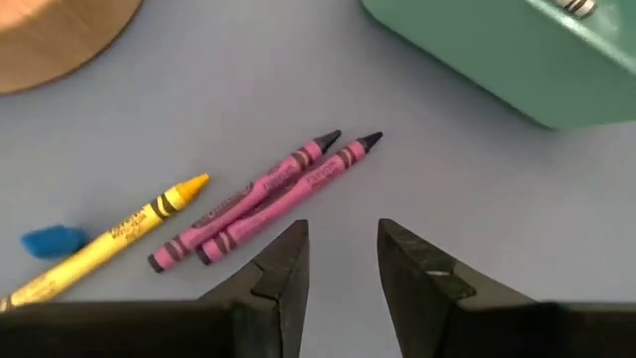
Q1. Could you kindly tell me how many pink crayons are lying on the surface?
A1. Two pink crayons

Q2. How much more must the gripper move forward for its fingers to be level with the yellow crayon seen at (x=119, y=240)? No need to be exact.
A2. 1 cm

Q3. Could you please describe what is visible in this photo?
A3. Pink and yellow crayons lie on a plain grey surface, with a small blue object near the left edge. Part of a green container is at the top right and part of a round, tan-brown object is at the top left. Two dark gripper fingers reach in from the bottom.

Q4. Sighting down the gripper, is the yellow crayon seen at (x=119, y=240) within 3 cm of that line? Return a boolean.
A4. False

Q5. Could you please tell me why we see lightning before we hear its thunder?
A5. Light travels much faster than sound, so the flash reaches us first.

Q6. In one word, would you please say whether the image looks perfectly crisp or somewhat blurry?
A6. Blurry

